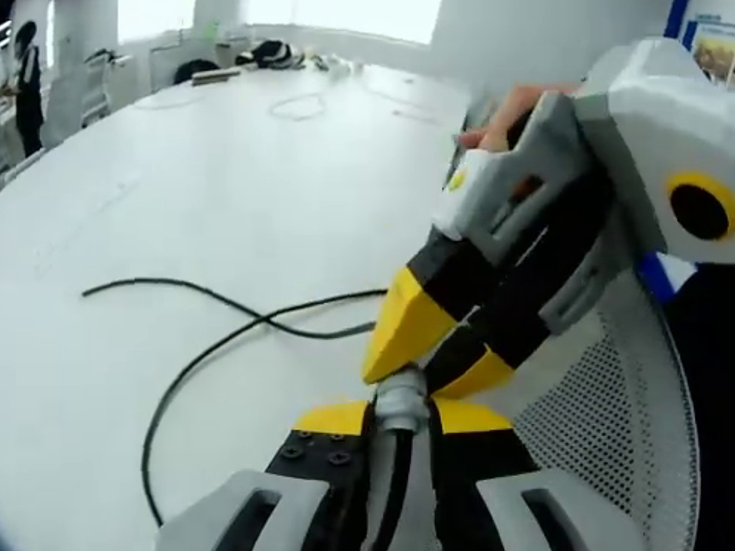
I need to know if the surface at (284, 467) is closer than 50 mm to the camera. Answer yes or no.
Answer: No.
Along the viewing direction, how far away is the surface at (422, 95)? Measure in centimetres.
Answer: 119.2 cm.
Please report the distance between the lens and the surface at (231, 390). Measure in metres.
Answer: 0.278 m.
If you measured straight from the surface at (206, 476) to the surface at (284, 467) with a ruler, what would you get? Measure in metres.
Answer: 0.238 m.
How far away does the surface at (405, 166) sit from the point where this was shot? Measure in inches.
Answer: 25.7 in.
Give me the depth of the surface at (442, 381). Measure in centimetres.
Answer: 11.8 cm.
